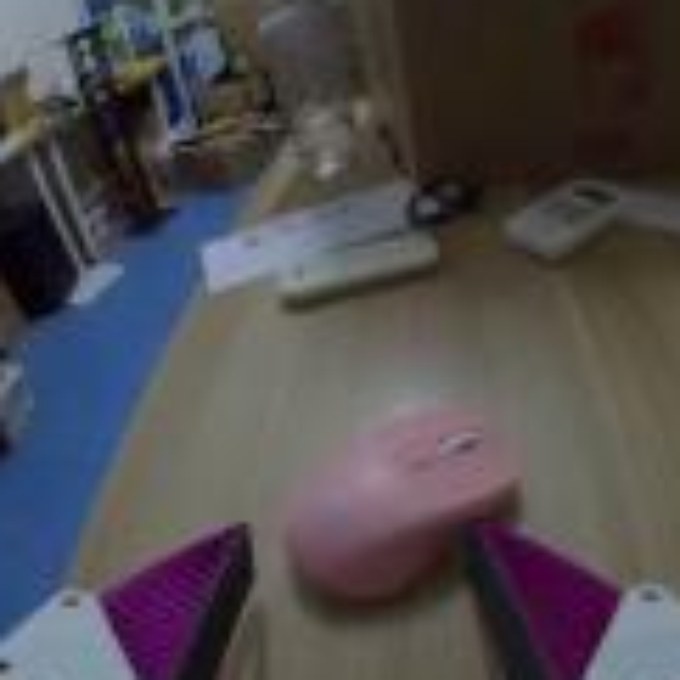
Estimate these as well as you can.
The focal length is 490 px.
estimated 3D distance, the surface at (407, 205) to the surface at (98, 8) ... 12 feet
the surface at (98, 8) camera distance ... 8 feet
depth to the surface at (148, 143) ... 9 feet
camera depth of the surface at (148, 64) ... 8 feet
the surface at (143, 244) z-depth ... 8 feet
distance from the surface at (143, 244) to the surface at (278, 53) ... 7 feet
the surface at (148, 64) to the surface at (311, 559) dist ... 10 feet
